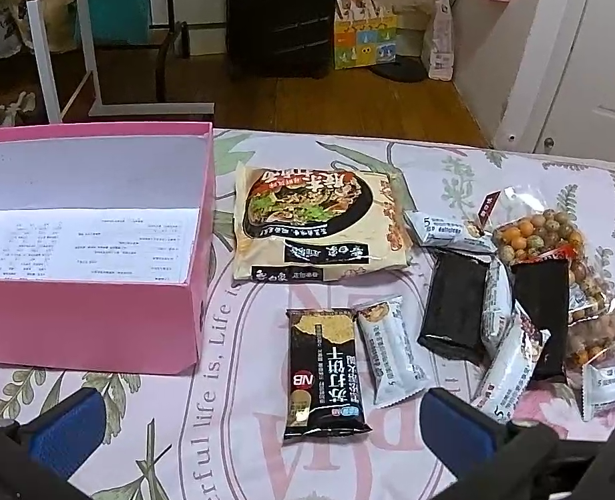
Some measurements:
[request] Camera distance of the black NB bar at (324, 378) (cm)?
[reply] about 37.8cm
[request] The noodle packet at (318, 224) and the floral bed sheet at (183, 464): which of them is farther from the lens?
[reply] the noodle packet
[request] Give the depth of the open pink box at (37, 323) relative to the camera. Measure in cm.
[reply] about 32.8cm
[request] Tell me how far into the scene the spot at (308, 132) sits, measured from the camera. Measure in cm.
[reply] about 148.8cm
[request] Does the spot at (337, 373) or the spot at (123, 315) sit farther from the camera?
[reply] the spot at (337, 373)
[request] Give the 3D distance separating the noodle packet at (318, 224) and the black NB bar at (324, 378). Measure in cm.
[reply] about 15.9cm
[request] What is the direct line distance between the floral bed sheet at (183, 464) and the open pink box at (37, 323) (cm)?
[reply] about 15.1cm
